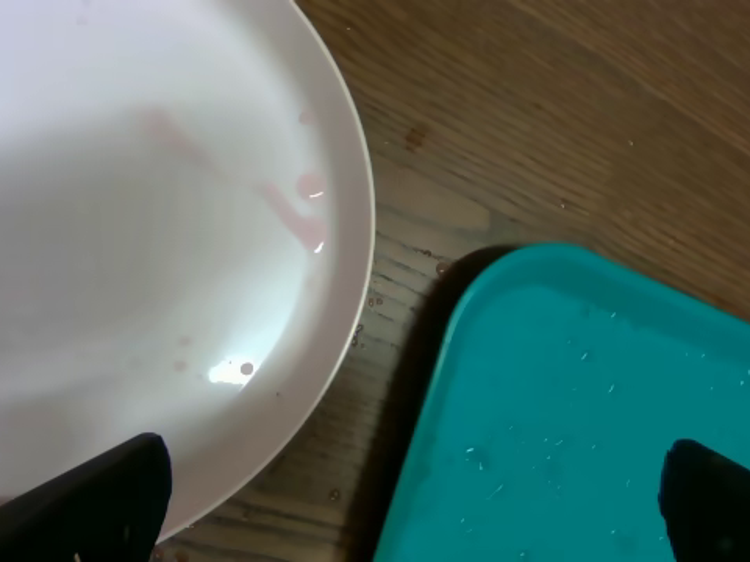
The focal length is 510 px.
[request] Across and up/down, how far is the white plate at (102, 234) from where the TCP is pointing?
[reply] 95 mm left; 18 mm up
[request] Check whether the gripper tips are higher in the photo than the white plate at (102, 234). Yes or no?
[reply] no
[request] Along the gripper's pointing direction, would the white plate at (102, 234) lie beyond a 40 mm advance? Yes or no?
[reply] yes
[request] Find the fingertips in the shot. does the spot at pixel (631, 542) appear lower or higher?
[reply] lower
